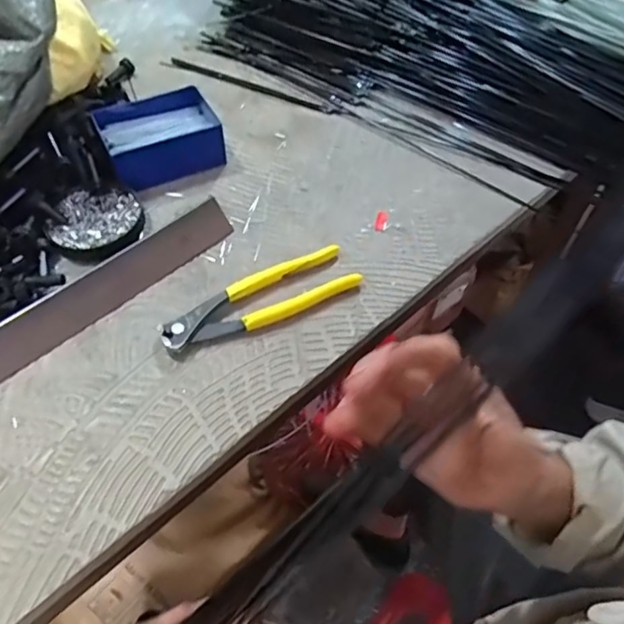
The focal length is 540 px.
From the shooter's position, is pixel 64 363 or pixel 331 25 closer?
pixel 64 363

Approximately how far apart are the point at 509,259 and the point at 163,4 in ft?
2.954

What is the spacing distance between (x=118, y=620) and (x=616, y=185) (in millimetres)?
974

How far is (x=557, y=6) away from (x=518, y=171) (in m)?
0.345

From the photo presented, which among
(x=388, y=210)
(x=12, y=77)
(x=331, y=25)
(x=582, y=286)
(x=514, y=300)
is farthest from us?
(x=514, y=300)

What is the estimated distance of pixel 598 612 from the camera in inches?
10.73

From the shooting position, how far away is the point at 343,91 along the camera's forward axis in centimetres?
62.8

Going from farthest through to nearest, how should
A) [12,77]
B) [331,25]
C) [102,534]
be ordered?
[331,25] > [12,77] > [102,534]

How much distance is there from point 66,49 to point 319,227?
30.8 centimetres

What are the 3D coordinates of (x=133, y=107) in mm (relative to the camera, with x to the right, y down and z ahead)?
(-182, -209, 548)

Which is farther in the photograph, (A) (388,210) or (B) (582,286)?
(B) (582,286)

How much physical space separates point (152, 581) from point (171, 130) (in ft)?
2.558

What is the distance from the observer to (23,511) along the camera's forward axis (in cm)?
34.2

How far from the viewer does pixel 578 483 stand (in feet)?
1.046

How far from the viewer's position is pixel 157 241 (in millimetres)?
464

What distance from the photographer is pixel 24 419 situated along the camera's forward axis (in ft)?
1.241

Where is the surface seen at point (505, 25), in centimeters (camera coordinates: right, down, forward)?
(24.7, -36.5, 68.2)

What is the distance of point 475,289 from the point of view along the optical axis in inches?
51.74

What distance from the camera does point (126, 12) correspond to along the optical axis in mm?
774

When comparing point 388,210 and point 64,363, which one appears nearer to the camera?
point 64,363

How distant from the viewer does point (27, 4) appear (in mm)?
417

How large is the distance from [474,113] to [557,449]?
0.395 metres

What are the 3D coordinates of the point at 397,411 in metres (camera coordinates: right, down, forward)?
(0.046, 0.053, 0.288)
